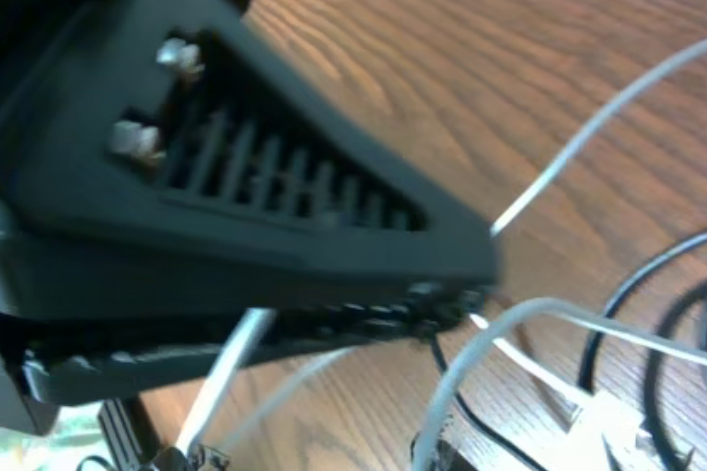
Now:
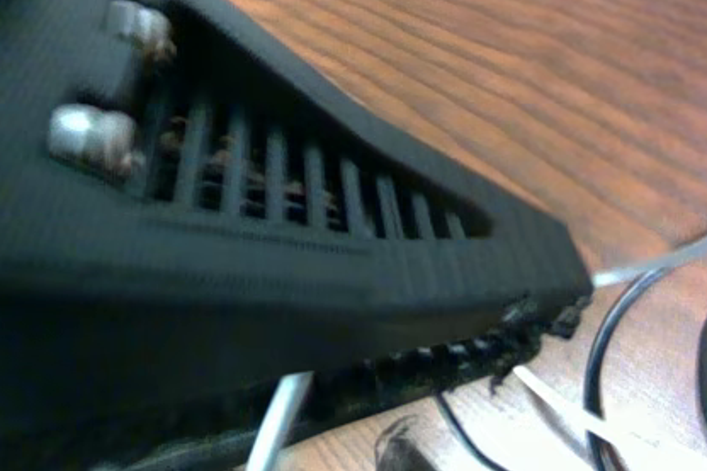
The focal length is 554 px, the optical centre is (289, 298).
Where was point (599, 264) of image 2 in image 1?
[607, 251]
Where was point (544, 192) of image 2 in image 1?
[566, 182]
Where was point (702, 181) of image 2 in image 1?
out of view
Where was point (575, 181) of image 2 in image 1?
[595, 173]
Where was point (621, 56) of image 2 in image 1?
[653, 57]
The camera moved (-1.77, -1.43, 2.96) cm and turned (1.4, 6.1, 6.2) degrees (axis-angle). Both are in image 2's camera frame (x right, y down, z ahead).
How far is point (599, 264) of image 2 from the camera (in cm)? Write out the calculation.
Match in image 1: (607, 251)
Lens distortion: small
Corrected for the turn = (607, 251) rotated by (-1.4, -6.1, -6.2) degrees = (527, 238)
Disparity in x = 527 - 599 = -72 px
Pixels from centre = 527 - 289 = 238 px
Depth = (focal length · move right - pixels from centre · move ahead) / disparity = (554 · (-1.77) - 238 · 2.96) / (-72) = (-980.58 - 704.48) / (-72) = -1685.06 / (-72) = 23.4 cm
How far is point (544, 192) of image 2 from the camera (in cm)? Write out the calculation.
Match in image 1: (566, 182)
Lens distortion: small
Corrected for the turn = (566, 182) rotated by (-1.4, -6.1, -6.2) degrees = (482, 176)
Disparity in x = 482 - 544 = -62 px
Pixels from centre = 482 - 289 = 193 px
Depth = (focal length · move right - pixels from centre · move ahead) / disparity = (554 · (-1.77) - 193 · 2.96) / (-62) = (-980.58 - 571.28) / (-62) = -1551.86 / (-62) = 25.0 cm
